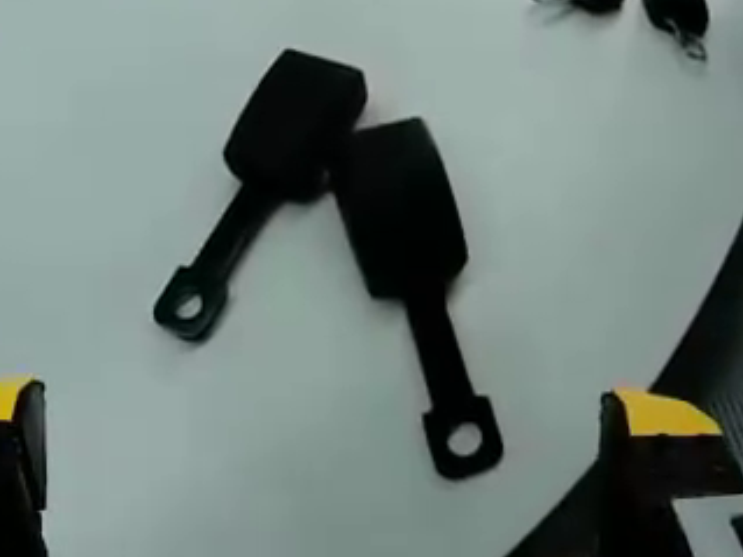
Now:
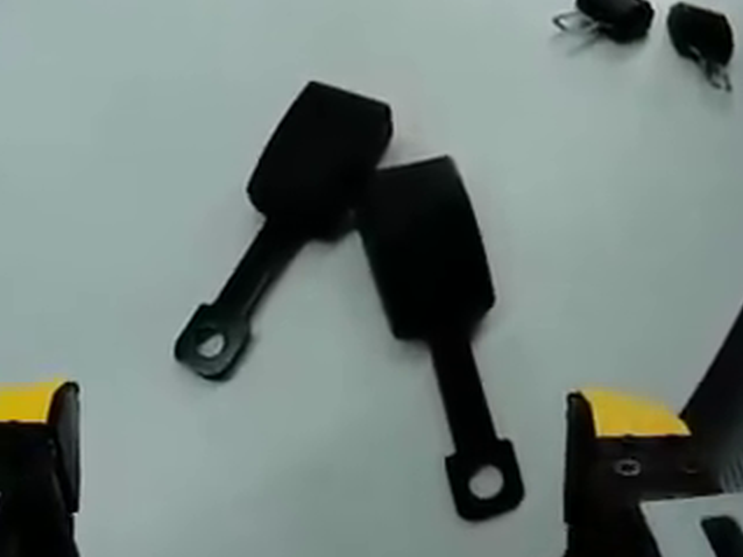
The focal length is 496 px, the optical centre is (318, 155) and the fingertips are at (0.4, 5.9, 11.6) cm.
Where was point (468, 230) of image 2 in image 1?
[441, 190]
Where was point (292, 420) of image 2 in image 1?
[270, 380]
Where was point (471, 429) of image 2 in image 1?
[448, 386]
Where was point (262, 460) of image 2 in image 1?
[240, 420]
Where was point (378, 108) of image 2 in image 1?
[351, 73]
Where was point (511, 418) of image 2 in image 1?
[488, 375]
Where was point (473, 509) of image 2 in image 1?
[452, 467]
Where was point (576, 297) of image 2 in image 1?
[552, 259]
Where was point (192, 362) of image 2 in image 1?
[171, 324]
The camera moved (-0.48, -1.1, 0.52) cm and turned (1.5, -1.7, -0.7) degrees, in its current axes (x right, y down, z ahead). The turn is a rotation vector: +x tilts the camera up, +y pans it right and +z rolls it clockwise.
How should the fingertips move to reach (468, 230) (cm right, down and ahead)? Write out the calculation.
In image 1: (441, 190)
Lens distortion: too large to triangulate
Depth by eye ≈ 20.9 cm
Right of the camera ≈ 6.6 cm
Down from the camera ≈ 3.3 cm
Offset = (right, down, depth) - fingertips = (6.6, 3.3, 20.9) - (0.4, 5.9, 11.6) = (6.2, -2.6, 9.3) cm
Between the fingers? no
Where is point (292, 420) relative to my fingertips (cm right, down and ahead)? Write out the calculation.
In image 1: (270, 380)
Lens distortion: too large to triangulate
Depth by eye ≈ 19.4 cm
Right of the camera ≈ -1.2 cm
Down from the camera ≈ 11.5 cm
Offset = (right, down, depth) - fingertips = (-1.2, 11.5, 19.4) - (0.4, 5.9, 11.6) = (-1.6, 5.6, 7.8) cm
Between the fingers? no
